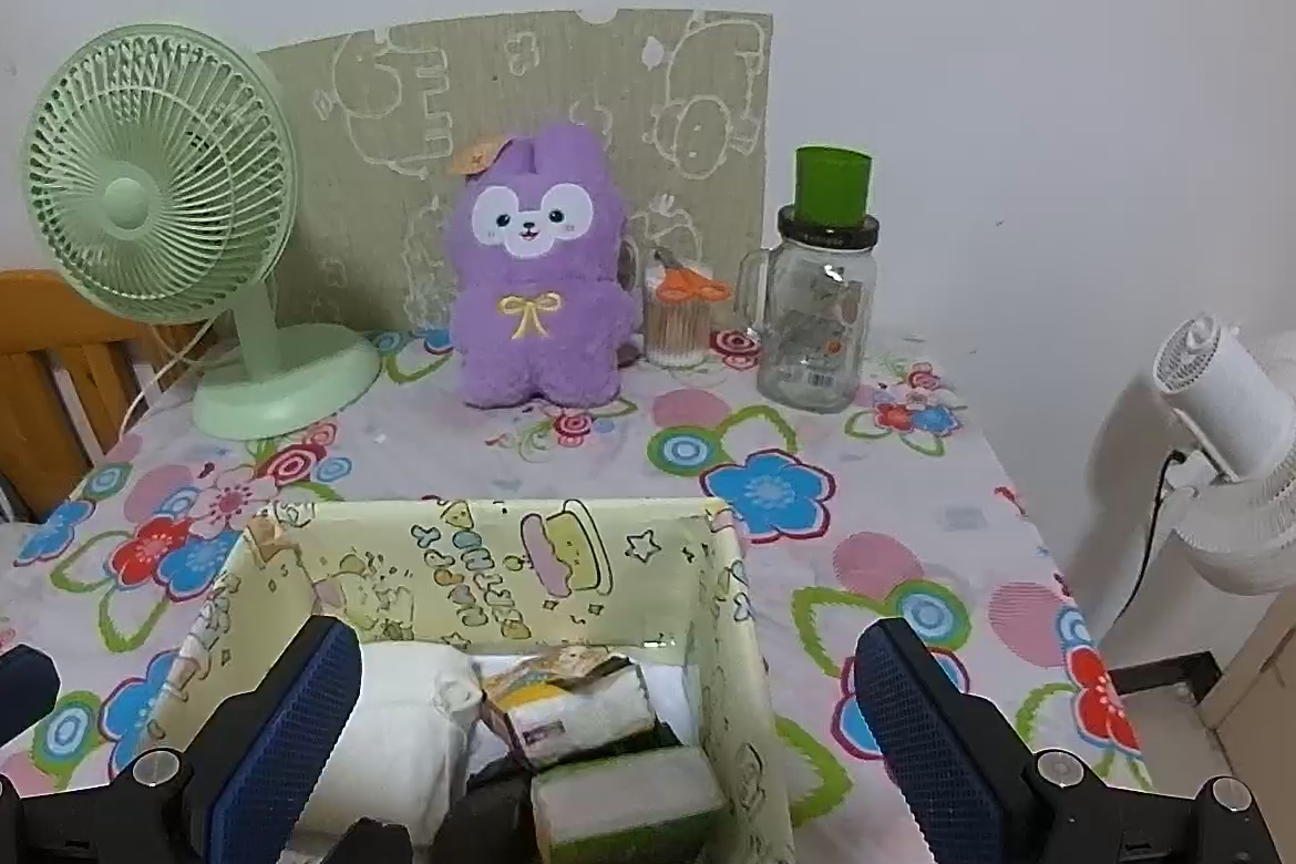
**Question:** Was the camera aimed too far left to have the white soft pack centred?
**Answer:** no

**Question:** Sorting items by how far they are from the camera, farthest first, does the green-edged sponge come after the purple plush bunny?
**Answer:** yes

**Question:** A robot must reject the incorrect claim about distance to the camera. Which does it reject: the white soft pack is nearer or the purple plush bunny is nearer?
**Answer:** the purple plush bunny is nearer

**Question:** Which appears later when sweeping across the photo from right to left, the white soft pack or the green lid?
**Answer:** the white soft pack

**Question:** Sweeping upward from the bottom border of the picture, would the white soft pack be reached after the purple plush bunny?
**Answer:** no

